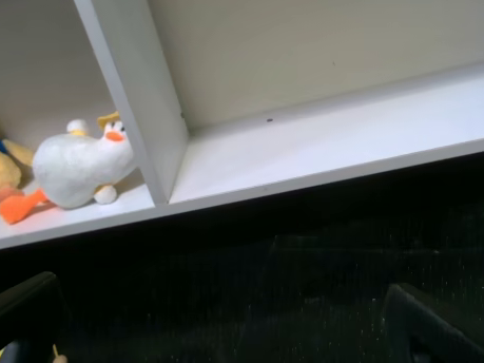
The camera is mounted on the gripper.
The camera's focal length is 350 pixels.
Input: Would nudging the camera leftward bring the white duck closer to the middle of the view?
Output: Yes.
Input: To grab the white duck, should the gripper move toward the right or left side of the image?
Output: Left.
